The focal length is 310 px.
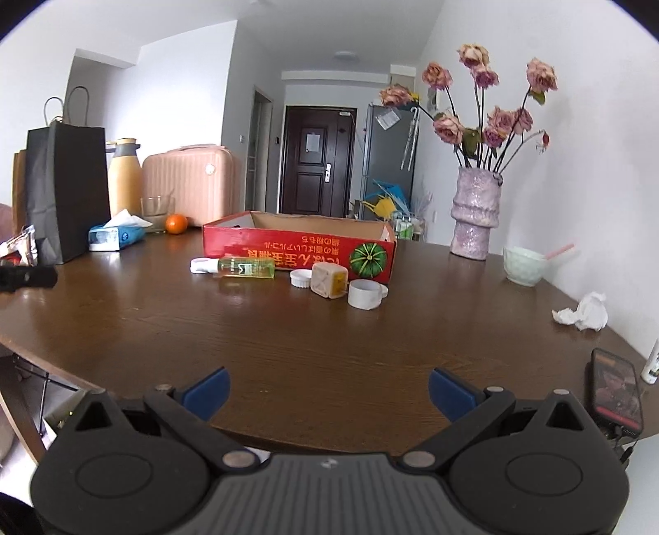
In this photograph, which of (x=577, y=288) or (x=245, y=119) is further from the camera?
(x=245, y=119)

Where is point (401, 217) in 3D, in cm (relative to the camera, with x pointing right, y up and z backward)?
(53.5, 60.6, -224.6)

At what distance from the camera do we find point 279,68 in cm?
372.4

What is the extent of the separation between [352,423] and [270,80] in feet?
15.374

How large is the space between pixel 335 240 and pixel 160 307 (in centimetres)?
27.3

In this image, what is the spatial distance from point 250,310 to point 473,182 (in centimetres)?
63.6

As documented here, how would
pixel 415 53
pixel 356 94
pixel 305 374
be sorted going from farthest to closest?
1. pixel 356 94
2. pixel 415 53
3. pixel 305 374

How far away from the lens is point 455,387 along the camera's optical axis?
0.336ft

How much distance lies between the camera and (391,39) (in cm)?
249.3

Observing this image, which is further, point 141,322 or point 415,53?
point 415,53

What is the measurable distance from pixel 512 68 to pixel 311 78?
13.911ft

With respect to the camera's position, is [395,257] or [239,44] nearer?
[395,257]

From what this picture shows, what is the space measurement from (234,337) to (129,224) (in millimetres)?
527

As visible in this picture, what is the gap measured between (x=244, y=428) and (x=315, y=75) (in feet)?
16.896

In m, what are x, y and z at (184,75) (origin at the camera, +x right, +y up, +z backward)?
(-1.581, 2.385, -2.366)

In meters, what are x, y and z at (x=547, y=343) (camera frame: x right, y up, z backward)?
(0.285, -0.061, -0.327)

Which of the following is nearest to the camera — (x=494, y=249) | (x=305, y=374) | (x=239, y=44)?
(x=305, y=374)

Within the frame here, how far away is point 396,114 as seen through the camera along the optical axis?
110.71 inches

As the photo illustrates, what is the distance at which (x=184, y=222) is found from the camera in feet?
2.476

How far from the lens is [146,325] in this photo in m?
0.299

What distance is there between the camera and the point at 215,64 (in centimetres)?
231.9

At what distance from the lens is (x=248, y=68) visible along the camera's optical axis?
2.769m

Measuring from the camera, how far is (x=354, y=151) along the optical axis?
4.613m
